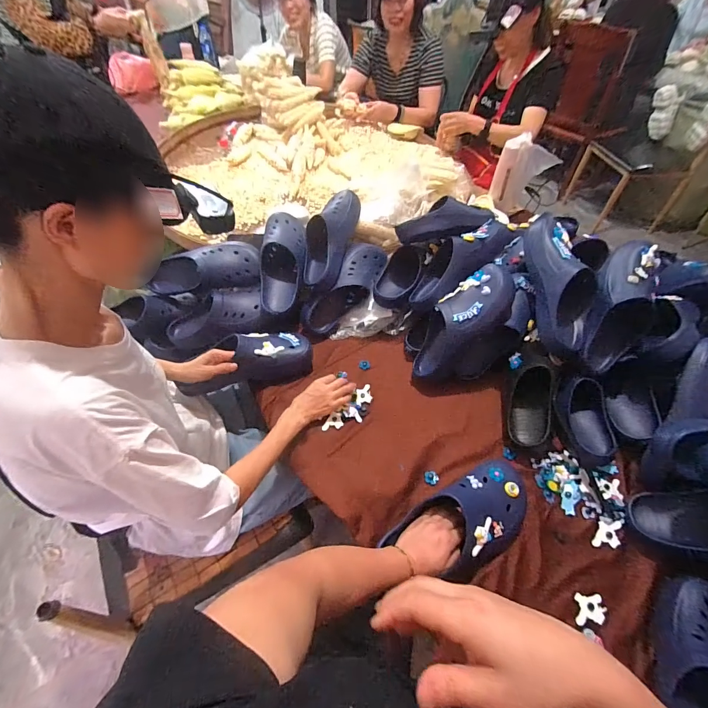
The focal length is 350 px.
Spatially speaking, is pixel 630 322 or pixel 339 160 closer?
pixel 630 322

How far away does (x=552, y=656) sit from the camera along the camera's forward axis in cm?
23.1

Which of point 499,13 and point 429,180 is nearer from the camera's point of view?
point 429,180

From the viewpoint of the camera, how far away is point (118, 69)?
6.470 ft

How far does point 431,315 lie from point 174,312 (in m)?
0.65

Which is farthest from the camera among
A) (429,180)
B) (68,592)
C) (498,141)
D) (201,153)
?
(201,153)

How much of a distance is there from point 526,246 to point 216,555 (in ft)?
3.13

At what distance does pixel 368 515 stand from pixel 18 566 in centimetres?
129.0

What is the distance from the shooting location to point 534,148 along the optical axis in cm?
110.2

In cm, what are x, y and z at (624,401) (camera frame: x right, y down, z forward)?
(55.8, 9.8, 72.8)

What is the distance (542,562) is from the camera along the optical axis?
59.8 centimetres

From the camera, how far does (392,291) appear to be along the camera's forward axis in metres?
0.86

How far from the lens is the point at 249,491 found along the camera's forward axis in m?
0.60

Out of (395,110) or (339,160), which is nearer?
(339,160)

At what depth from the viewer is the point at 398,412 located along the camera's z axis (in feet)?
2.52

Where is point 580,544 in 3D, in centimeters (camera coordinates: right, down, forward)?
(39.8, 33.4, 62.0)

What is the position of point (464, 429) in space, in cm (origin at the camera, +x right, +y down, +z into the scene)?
(23.0, 15.8, 73.6)

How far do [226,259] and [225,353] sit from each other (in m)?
0.27

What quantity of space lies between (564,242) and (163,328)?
37.61 inches

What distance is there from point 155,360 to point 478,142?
139.1cm

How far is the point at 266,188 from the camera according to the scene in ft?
4.21

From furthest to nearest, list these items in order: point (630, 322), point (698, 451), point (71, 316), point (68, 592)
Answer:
point (68, 592), point (630, 322), point (698, 451), point (71, 316)

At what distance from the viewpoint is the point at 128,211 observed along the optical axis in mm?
380
